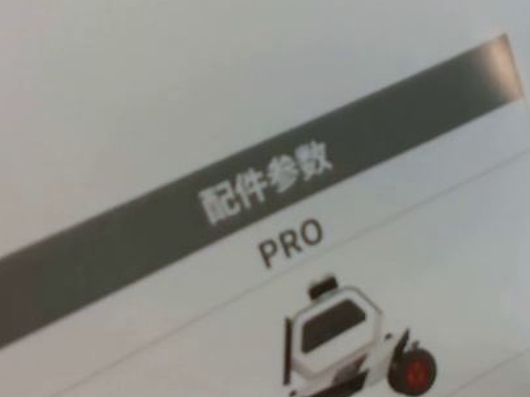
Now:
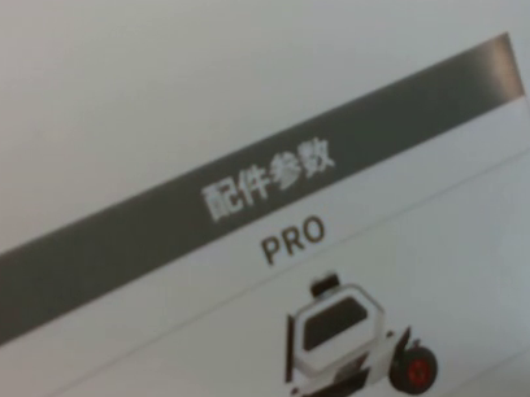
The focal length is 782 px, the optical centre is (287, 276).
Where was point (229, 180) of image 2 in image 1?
[226, 184]
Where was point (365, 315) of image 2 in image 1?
[363, 318]
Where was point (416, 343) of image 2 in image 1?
[415, 344]
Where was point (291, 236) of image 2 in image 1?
[289, 239]
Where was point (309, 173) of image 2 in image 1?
[307, 176]
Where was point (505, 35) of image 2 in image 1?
[504, 36]
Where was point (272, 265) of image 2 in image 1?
[269, 268]
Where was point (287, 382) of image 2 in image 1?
[285, 384]
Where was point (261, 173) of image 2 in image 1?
[258, 176]
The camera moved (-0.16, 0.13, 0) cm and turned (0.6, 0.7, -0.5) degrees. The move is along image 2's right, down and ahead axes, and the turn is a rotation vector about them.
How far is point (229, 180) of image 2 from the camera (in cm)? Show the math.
Match in image 1: (226, 184)
Lens distortion: small
Corrected for the turn = (226, 184) rotated by (-0.6, -0.7, 0.5) degrees = (217, 192)
Parallax in x = 217 - 229 = -12 px
Pixels from centre = 217 - 287 = -70 px
Depth = (focal length * move right - pixels from centre * move ahead) / parallax = (782 * (-0.16) - (-70) * 0) / (-12) = (-125.12 - 0) / (-12) = -125.12 / (-12) = 10.4 cm
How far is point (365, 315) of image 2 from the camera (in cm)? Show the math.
Match in image 1: (363, 318)
Lens distortion: small
Corrected for the turn = (363, 318) rotated by (-0.6, -0.7, 0.5) degrees = (353, 327)
Parallax in x = 353 - 365 = -12 px
Pixels from centre = 353 - 287 = 66 px
Depth = (focal length * move right - pixels from centre * move ahead) / parallax = (782 * (-0.16) - 66 * 0) / (-12) = (-125.12 - 0) / (-12) = -125.12 / (-12) = 10.4 cm
